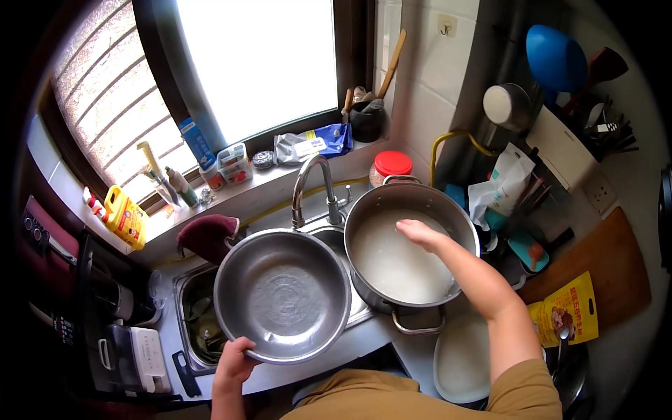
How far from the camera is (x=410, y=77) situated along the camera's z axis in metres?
0.516

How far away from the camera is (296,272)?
19.51 inches

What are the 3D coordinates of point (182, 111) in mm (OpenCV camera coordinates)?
(-469, -303, 419)

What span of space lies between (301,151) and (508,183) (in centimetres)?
61.1

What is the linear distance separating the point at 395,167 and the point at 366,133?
0.194 metres

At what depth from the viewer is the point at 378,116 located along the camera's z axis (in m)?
0.646

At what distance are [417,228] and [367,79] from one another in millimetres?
533

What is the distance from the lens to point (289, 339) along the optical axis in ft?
1.322

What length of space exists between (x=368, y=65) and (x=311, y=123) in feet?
0.923

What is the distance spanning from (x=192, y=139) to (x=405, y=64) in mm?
630

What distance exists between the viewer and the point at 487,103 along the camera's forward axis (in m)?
0.340

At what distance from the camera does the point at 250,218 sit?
26.81 inches

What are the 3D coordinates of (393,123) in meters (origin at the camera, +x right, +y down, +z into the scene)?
(0.150, -0.315, 0.654)

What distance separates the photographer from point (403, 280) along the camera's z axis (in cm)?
51.2

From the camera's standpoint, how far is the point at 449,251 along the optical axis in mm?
377

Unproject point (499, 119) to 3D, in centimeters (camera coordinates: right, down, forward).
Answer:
(31.5, -20.6, 33.1)

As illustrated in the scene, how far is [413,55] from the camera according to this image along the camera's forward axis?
0.449 metres
